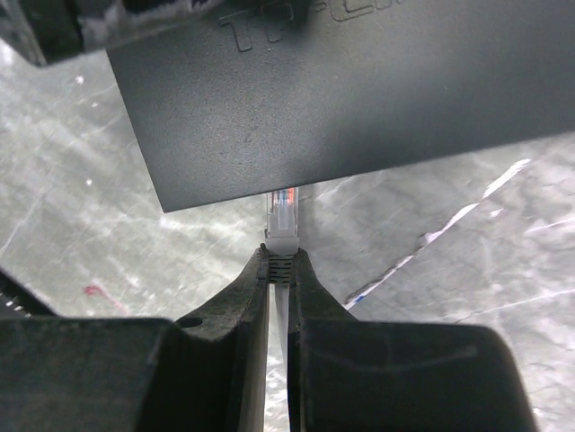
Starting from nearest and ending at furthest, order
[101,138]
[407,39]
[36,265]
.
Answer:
[407,39] < [101,138] < [36,265]

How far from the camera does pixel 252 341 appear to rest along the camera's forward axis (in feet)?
0.226

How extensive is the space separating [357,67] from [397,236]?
68 millimetres

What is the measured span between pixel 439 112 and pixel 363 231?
56 millimetres

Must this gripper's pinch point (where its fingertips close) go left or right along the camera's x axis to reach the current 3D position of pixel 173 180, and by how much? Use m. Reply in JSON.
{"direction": "left", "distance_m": 0.036}

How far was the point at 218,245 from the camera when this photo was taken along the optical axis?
0.521 feet

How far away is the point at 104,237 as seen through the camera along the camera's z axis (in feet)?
0.558

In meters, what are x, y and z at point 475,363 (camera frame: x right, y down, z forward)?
(0.016, 0.013, 0.032)

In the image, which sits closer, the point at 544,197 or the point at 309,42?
the point at 309,42

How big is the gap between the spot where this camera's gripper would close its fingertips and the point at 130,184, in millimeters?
75

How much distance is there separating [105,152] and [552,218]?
18.2cm

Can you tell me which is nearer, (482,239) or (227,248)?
(482,239)

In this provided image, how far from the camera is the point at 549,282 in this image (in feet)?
0.445

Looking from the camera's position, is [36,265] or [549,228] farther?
[36,265]

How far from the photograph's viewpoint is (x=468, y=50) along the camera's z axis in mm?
100

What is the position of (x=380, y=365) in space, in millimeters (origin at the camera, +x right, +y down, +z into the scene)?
(8, 14, 31)

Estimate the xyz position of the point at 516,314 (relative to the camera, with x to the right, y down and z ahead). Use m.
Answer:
(0.090, 0.041, 0.142)

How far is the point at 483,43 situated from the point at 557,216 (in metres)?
0.070

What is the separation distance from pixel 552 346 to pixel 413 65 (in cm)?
12.8

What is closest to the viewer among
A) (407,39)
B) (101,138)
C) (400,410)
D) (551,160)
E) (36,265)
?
(400,410)

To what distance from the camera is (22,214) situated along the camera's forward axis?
175 millimetres

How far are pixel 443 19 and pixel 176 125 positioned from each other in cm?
8.6

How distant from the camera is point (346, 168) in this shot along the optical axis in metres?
0.115

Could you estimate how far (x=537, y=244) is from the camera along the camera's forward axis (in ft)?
0.433

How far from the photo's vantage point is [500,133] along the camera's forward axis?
10.8 cm

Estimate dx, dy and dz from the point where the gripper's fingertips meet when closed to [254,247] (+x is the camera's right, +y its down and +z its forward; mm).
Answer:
(-12, -4, 6)

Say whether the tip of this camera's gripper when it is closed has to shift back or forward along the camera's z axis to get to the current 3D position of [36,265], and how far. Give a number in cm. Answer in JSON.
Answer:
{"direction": "forward", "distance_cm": 3.6}
